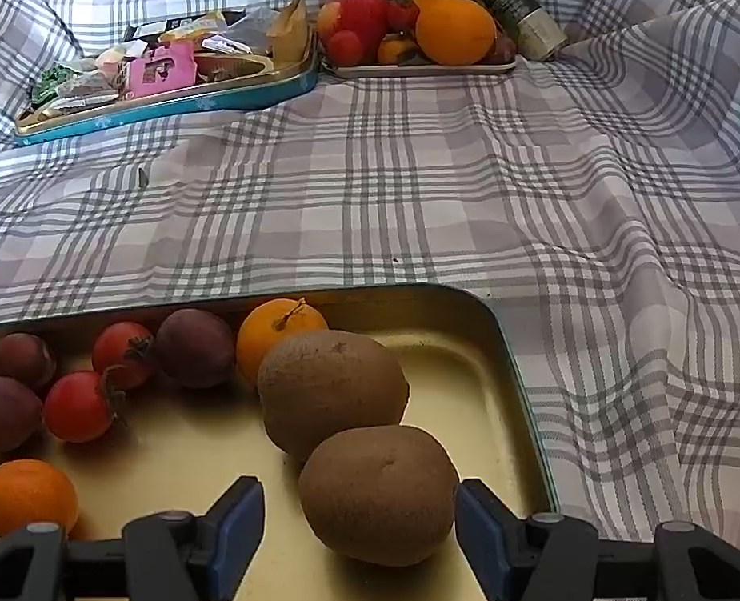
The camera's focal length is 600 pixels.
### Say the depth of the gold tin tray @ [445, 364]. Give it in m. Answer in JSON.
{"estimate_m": 0.281}

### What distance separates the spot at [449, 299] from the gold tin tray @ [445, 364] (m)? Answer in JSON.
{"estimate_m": 0.031}

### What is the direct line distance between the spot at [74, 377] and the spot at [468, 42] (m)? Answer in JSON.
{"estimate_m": 0.427}

